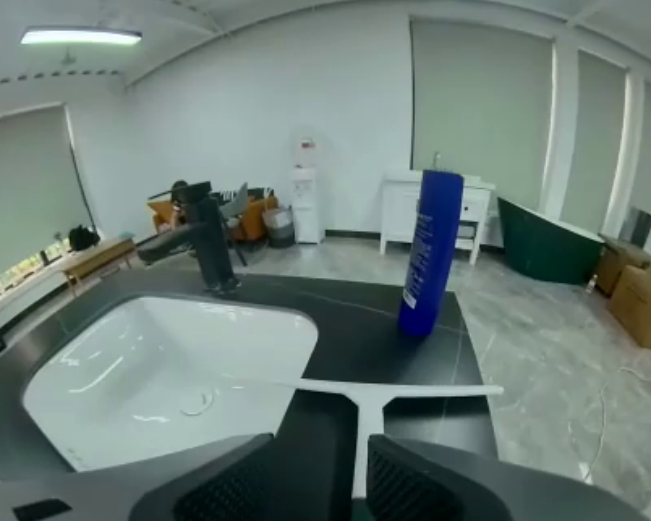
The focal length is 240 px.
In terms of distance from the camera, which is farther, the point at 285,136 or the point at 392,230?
the point at 285,136

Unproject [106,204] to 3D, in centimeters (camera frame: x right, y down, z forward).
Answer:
(-315.1, -97.8, 290.9)

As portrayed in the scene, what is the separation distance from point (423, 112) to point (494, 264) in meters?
1.673

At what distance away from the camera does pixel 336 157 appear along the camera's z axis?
105.75 inches

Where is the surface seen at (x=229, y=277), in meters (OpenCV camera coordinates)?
(-0.171, 0.026, 0.418)

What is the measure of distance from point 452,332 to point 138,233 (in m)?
4.461

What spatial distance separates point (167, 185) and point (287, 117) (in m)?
2.111

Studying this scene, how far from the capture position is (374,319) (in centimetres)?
30.4

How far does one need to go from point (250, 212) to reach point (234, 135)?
1116 mm

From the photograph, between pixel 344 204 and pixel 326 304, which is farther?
pixel 344 204

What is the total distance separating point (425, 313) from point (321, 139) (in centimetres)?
277.0

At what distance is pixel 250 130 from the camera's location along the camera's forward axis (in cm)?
279.6

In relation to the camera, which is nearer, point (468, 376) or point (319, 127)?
point (468, 376)

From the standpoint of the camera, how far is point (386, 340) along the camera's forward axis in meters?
0.266

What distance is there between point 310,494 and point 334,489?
17 mm

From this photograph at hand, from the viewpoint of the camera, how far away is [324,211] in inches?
116.12

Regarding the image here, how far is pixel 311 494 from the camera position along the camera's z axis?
0.115 meters

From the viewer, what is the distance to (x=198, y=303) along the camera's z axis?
37.5 centimetres

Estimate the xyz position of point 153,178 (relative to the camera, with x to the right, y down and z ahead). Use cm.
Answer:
(-263.6, -138.5, 338.3)

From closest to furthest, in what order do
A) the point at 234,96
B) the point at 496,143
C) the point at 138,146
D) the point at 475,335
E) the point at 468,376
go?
1. the point at 468,376
2. the point at 475,335
3. the point at 496,143
4. the point at 234,96
5. the point at 138,146

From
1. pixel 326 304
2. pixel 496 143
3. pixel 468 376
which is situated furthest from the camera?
pixel 496 143

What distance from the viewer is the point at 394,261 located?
2.307 m

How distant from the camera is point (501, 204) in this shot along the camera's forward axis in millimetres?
2117
